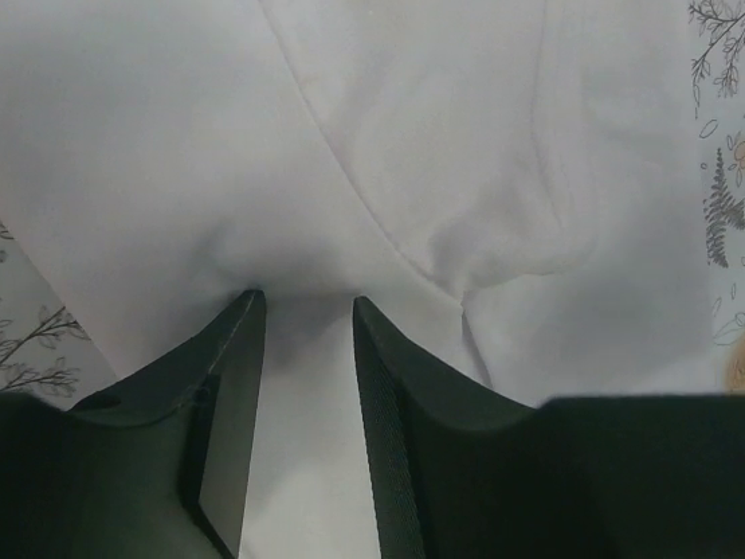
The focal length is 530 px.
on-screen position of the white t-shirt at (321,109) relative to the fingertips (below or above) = above
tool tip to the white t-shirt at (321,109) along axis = 0.04 m
